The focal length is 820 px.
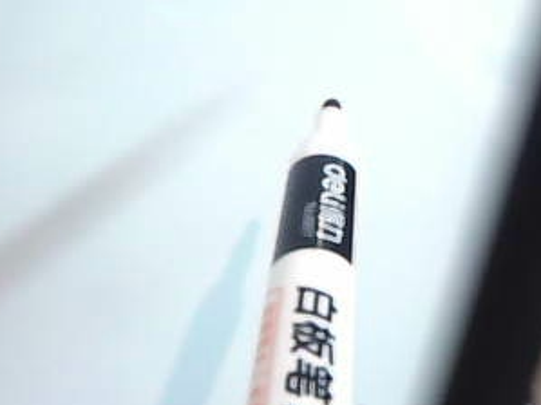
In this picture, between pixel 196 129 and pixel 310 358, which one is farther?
pixel 196 129

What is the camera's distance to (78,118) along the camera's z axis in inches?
10.04

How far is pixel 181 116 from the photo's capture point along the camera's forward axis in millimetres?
254

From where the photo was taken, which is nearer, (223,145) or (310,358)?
(310,358)

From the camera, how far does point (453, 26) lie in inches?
9.36

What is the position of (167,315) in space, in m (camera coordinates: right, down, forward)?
(-0.035, 0.039, 0.295)

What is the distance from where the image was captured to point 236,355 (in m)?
0.304

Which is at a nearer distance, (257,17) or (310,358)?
(310,358)

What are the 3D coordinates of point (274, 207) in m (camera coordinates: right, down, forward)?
(0.001, 0.001, 0.271)

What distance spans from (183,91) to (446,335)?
12.9 cm

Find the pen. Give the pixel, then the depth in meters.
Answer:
[304, 324], 0.104 meters

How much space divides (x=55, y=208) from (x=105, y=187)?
0.018 m

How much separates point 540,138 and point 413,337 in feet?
0.291

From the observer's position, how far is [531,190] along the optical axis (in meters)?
0.264

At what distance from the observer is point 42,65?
0.806 ft

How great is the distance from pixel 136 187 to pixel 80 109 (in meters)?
0.031

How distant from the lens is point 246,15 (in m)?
0.237

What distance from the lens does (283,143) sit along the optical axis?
0.259 m
